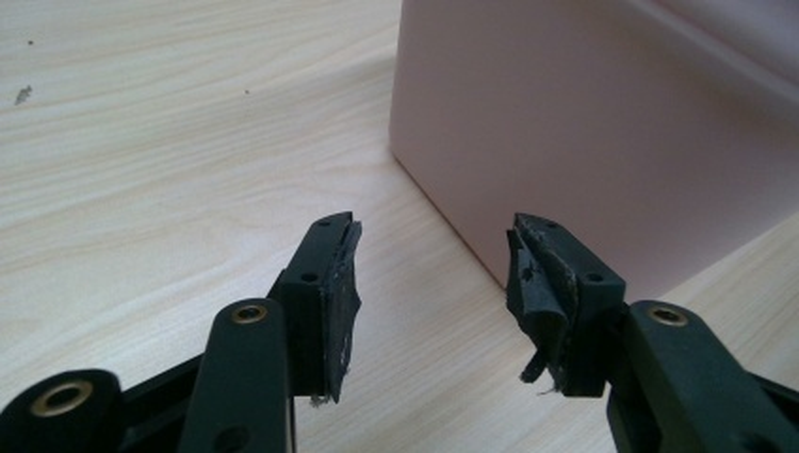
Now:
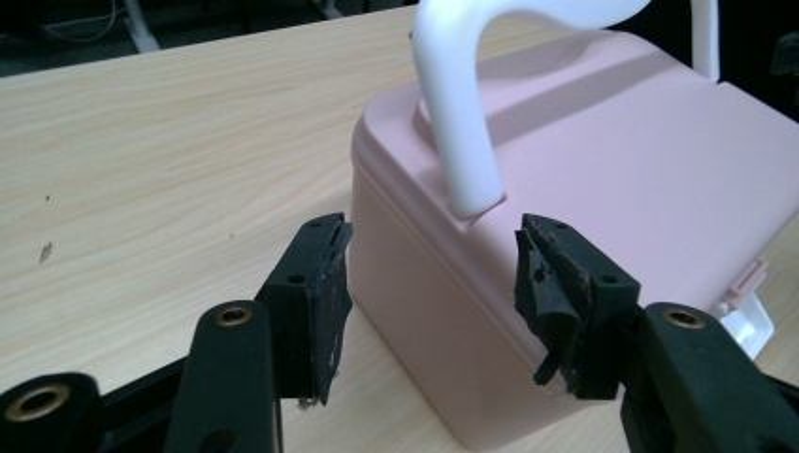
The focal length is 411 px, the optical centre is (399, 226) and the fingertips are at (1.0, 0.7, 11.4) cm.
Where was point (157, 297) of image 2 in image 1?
[154, 148]
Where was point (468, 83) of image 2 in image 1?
out of view
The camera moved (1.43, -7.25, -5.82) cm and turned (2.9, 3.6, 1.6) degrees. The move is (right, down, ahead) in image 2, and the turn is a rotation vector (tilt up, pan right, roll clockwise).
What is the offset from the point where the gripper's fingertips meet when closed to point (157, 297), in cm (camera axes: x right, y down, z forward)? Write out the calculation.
Same point in image 1: (154, 148)
Lens distortion: small
With the camera's turn undone = (154, 148) rotated by (-2.9, -3.6, -1.6) degrees = (118, 174)
Parallax in y = 174 - 297 = -123 px
Pixels from centre = 174 - 226 = -52 px
Depth = (focal length * move down - pixels from centre * move ahead) / parallax = (411 * (-7.25) - (-52) * (-5.82)) / (-123) = (-2979.75 - 302.64) / (-123) = -3282.39 / (-123) = 26.7 cm
Right of the camera ≈ -15.9 cm
Down from the camera ≈ 4.6 cm
From the fingertips = (right, down, depth) - fingertips = (-15.9, 4.6, 26.7) - (1.0, 0.7, 11.4) = (-16.9, 3.9, 15.3) cm
If I closed now, would that point be between the fingertips? no
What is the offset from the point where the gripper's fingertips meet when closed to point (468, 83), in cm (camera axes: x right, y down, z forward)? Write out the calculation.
Same point in image 1: out of view, so can't triangulate
Depth by eye ≈ 13.2 cm
Right of the camera = (x - centre x) * depth / focal length = (468 - 399) * 13.2 / 411 = 2.2 cm
Down from the camera = (y - centre y) * depth / focal length = (83 - 226) * 13.2 / 411 = -4.6 cm
From the fingertips = (right, down, depth) - fingertips = (2.2, -4.6, 13.2) - (1.0, 0.7, 11.4) = (1.2, -5.3, 1.8) cm
If I closed now, would that point be between the fingertips? no
